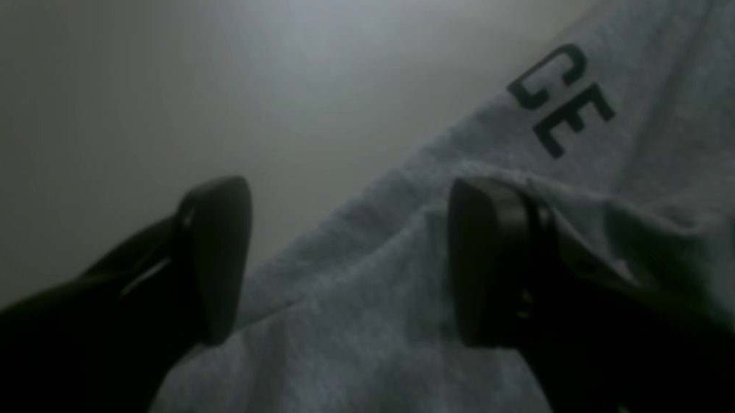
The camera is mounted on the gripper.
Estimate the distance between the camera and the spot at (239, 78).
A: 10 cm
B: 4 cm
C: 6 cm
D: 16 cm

D: 16 cm

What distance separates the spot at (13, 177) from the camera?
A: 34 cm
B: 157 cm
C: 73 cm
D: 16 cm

D: 16 cm

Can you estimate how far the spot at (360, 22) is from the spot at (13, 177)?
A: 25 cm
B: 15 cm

B: 15 cm

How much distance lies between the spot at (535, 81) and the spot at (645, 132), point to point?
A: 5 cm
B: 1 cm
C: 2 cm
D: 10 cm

A: 5 cm

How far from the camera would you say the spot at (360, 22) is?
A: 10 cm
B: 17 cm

B: 17 cm

